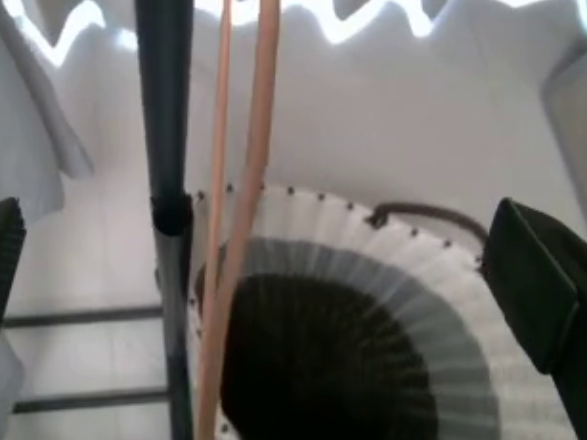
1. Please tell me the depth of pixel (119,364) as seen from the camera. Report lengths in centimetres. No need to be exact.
Approximately 102 centimetres.
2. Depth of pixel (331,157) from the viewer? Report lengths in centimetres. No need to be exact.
I'd estimate 126 centimetres.
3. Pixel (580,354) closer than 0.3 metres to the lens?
Yes
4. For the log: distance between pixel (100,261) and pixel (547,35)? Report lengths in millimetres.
Estimated: 1073 millimetres.
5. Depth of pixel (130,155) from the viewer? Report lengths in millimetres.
1147 millimetres from the camera.
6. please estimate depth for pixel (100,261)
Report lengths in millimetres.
Roughly 1075 millimetres.
